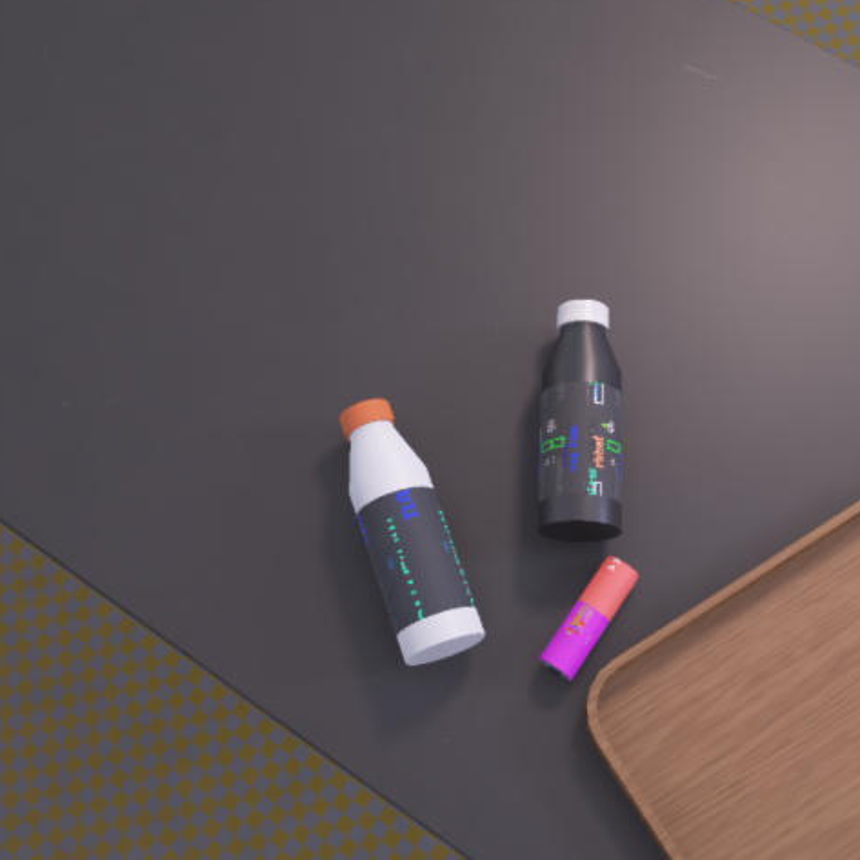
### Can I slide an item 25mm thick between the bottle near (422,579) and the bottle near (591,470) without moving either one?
Yep

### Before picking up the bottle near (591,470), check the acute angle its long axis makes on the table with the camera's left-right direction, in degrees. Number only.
87

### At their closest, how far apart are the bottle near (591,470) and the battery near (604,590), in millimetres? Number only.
11

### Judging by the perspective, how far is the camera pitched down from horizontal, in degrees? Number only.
70

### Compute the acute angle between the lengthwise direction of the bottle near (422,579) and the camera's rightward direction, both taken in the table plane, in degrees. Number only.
71

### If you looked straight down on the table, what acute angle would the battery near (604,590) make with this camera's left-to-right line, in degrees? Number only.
55

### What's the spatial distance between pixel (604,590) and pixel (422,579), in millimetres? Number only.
102

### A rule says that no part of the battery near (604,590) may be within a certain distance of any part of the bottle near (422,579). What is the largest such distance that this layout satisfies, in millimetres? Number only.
33

